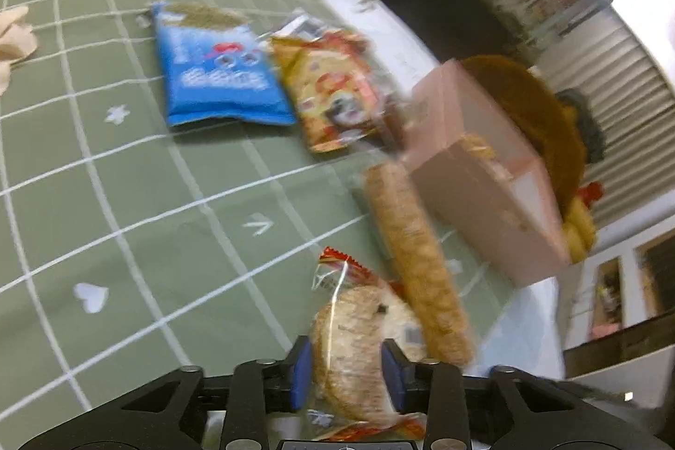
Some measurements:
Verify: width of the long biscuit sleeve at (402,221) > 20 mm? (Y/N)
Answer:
Y
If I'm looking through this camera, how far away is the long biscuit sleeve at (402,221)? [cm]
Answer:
22.5 cm
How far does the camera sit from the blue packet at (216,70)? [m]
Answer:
0.194 m
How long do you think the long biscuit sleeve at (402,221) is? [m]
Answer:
0.146 m
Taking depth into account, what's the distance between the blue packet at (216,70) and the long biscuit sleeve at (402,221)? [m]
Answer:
0.162 m
